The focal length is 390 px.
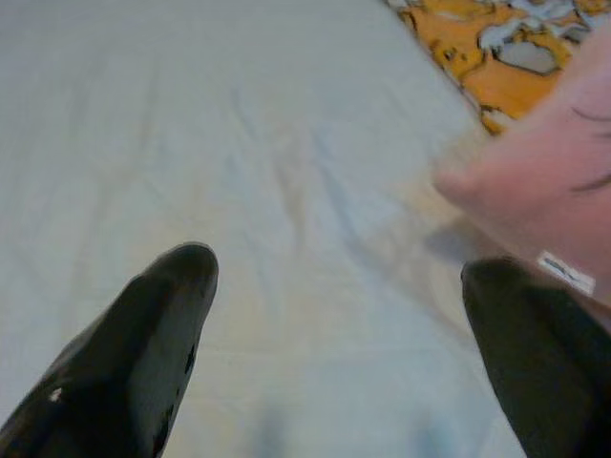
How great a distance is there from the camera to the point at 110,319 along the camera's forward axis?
0.066 metres

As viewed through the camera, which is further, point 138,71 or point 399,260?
point 138,71

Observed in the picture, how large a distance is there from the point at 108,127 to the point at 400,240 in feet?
1.098

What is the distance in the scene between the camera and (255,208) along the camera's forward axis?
32.4cm

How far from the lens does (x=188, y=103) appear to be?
0.451 metres

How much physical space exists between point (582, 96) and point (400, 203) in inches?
5.88

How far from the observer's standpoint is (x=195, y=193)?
340 millimetres

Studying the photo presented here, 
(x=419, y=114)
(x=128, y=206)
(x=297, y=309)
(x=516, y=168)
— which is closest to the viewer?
(x=516, y=168)

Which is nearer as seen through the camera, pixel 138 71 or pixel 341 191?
pixel 341 191

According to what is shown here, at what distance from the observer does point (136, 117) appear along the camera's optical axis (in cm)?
43.0

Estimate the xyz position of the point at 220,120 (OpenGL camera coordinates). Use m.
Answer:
(-0.096, 0.121, -0.423)

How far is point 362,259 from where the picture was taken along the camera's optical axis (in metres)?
0.286

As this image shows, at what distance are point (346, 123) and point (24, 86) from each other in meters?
0.413

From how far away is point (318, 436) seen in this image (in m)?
0.207

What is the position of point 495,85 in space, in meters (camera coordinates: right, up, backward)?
(0.215, 0.167, -0.439)

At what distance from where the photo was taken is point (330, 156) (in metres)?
0.374

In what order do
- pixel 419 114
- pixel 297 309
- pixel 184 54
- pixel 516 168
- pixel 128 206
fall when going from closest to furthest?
pixel 516 168, pixel 297 309, pixel 128 206, pixel 419 114, pixel 184 54

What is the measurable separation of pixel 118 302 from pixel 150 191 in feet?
0.969

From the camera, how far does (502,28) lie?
562 mm

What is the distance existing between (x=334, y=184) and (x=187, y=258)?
10.36 inches

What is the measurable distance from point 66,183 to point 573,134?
1.266ft

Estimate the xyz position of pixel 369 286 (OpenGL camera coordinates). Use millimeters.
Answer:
(43, -38, -268)

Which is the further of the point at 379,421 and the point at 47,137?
the point at 47,137
